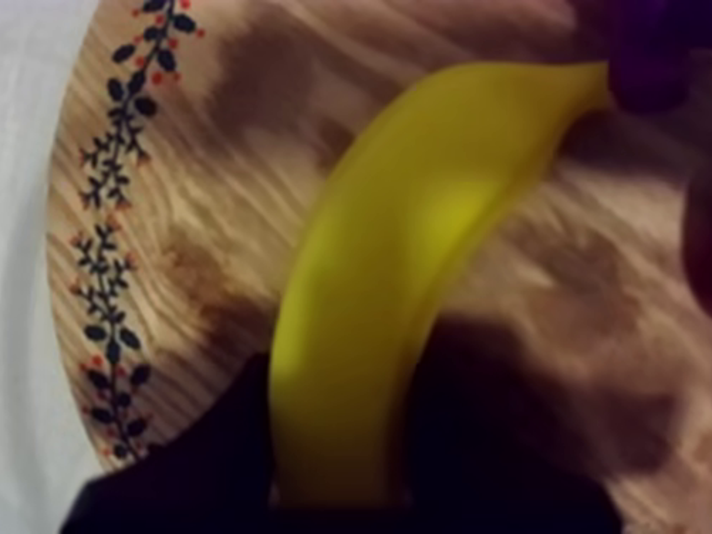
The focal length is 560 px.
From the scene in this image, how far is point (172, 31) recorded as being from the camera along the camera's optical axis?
13.3cm

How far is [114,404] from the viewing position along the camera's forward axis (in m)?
0.145

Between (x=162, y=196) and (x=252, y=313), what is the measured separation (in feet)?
0.128

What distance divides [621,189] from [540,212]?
0.021 meters

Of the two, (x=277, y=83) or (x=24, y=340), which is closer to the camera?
(x=277, y=83)

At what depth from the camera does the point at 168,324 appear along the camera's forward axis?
142mm

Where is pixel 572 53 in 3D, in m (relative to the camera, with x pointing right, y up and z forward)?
(0.052, 0.052, 0.120)

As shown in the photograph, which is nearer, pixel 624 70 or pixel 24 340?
pixel 624 70

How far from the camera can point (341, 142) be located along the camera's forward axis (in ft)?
0.435

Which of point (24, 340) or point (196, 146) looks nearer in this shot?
point (196, 146)

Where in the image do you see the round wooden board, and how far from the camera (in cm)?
(199, 186), 13.8 cm

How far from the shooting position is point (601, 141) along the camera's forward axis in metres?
0.121

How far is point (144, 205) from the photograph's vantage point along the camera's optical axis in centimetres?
14.0

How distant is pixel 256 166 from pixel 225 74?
0.026 meters

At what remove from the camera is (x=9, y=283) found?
0.537 feet

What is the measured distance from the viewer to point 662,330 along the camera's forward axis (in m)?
0.122

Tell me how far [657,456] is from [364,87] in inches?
4.79

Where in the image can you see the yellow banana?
[397, 271]

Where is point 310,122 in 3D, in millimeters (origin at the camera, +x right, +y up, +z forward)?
(-11, 36, 133)
